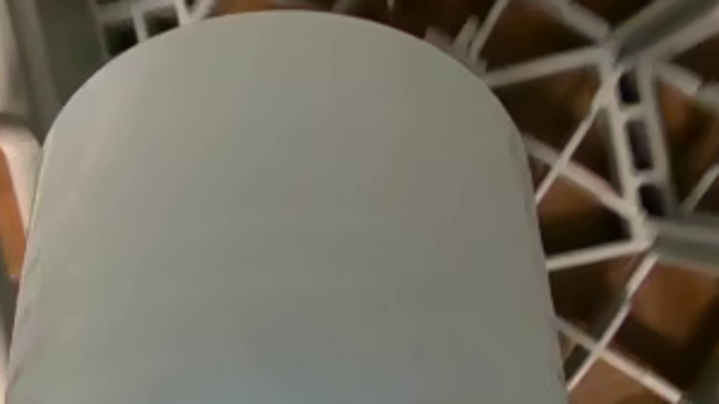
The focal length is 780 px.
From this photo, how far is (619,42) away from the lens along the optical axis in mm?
222

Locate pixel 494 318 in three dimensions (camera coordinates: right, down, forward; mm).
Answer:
(14, 12, 83)

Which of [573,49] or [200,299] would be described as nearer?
[200,299]

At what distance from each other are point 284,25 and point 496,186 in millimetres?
31

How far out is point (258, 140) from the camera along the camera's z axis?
0.270 feet

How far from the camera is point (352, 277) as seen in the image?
0.076m

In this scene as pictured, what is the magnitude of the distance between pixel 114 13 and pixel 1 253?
0.101 m

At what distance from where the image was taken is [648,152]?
0.739 ft

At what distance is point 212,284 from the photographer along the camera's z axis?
0.245 feet

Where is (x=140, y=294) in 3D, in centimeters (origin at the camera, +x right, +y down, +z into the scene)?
(-2.2, 0.9, 7.6)

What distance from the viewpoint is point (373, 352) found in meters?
0.073

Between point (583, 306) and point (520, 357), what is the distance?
160 mm

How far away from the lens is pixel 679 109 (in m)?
0.230

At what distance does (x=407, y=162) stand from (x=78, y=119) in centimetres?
4.0

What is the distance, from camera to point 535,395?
8.3 cm

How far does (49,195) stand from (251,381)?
3.9 centimetres

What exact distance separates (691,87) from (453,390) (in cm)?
17.6

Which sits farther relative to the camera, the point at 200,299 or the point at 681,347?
the point at 681,347

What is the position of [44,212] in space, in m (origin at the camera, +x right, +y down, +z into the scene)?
(-0.038, 0.001, 0.091)

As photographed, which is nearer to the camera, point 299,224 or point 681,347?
point 299,224

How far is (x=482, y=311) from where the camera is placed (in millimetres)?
82
